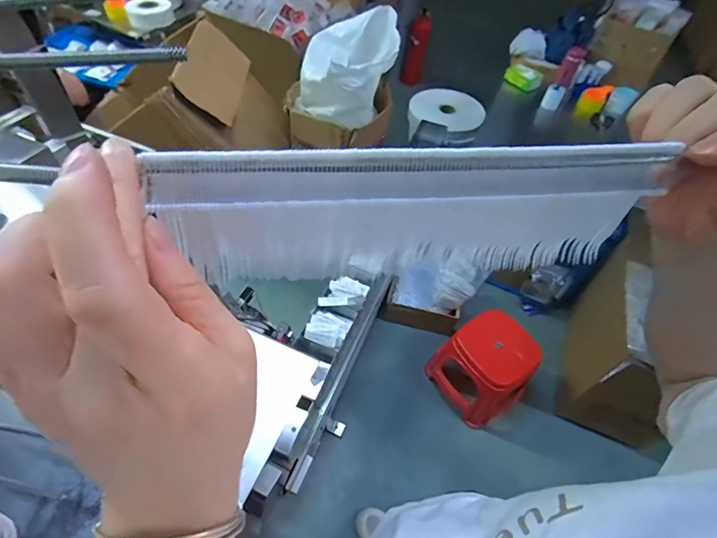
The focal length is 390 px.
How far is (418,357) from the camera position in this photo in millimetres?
1513

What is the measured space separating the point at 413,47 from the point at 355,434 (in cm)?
230.8

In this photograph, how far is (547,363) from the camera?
1343mm

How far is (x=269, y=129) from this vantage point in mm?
1604

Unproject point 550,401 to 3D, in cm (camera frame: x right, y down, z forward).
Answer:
(68.4, 47.1, 139.0)

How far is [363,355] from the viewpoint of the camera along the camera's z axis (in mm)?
1463

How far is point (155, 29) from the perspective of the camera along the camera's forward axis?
1769 millimetres

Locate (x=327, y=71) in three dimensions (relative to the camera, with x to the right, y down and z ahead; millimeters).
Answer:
(-100, -627, 1242)

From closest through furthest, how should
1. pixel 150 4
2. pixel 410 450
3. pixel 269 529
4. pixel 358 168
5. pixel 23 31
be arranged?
1. pixel 358 168
2. pixel 23 31
3. pixel 269 529
4. pixel 410 450
5. pixel 150 4

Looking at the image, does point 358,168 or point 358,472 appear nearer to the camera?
point 358,168

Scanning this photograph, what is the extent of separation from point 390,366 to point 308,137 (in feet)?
3.036

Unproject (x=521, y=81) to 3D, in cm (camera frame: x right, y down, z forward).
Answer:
(67.1, -76.9, 160.3)

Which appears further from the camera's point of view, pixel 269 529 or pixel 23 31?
pixel 269 529

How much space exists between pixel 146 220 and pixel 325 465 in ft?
4.207

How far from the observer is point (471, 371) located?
126.3 centimetres

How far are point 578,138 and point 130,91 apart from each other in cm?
208.4

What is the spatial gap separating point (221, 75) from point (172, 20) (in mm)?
761

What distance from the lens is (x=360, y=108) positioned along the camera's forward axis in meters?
1.393

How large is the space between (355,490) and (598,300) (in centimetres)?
94.2

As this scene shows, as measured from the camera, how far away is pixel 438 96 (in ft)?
6.534

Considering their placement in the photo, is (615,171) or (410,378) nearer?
(615,171)

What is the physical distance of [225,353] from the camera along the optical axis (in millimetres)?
147

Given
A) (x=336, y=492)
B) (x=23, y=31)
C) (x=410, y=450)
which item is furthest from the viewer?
(x=410, y=450)
